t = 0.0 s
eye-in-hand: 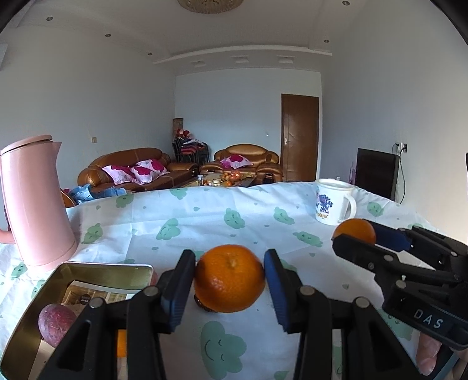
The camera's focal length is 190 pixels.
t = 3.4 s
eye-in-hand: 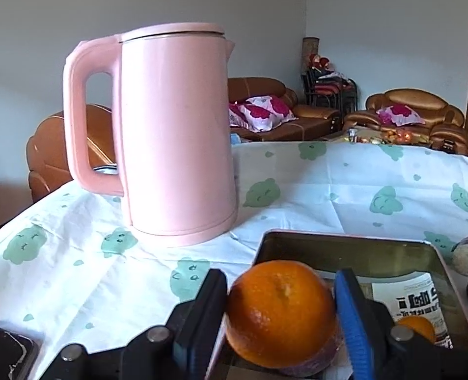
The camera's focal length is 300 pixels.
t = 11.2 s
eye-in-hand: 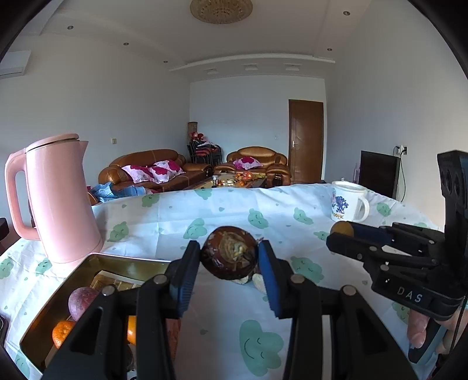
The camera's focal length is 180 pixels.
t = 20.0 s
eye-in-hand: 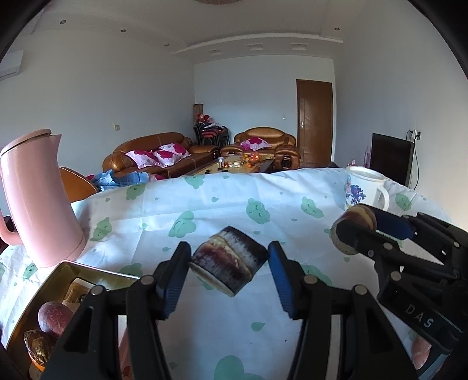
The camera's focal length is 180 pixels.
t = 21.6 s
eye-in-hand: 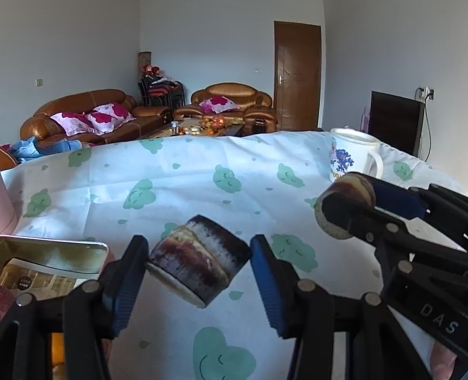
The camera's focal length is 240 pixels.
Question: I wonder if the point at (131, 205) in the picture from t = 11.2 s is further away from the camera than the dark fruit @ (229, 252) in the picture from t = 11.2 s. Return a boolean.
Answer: true

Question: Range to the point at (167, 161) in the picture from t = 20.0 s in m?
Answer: 2.46

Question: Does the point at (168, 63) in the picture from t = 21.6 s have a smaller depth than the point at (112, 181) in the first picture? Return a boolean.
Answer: false

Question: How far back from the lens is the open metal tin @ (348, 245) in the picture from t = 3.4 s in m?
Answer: 0.24

